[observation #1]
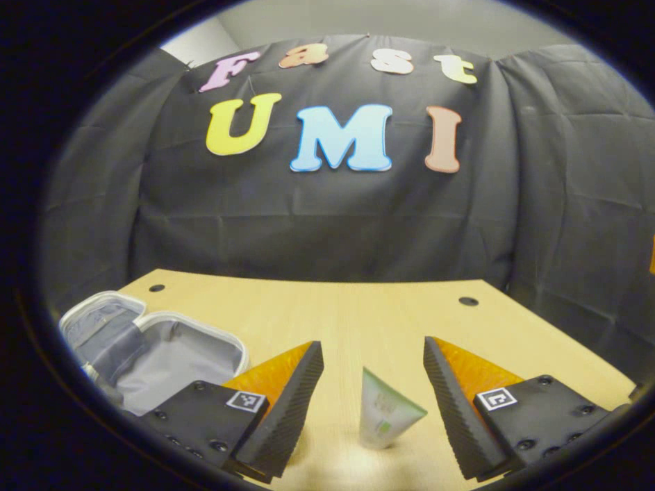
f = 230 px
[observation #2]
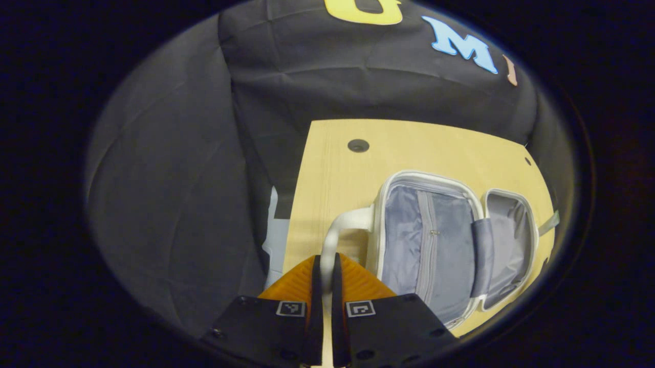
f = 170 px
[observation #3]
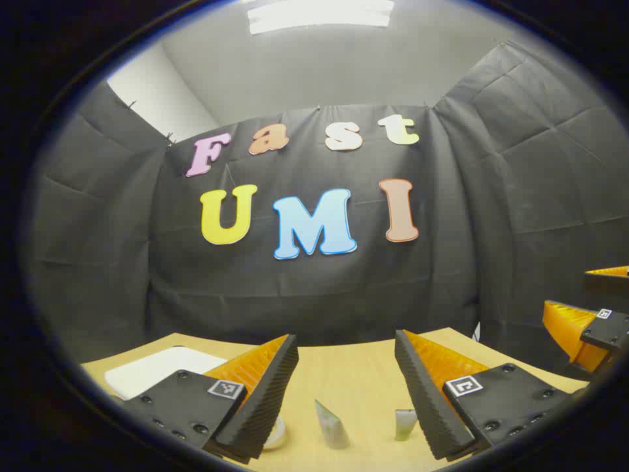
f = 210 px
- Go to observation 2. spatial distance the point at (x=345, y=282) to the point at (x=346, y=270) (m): 0.019
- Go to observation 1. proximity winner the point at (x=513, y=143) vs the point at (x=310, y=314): point at (x=310, y=314)
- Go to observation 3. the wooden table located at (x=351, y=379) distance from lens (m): 0.467
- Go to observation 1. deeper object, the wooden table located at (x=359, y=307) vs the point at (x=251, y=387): wooden table located at (x=359, y=307)
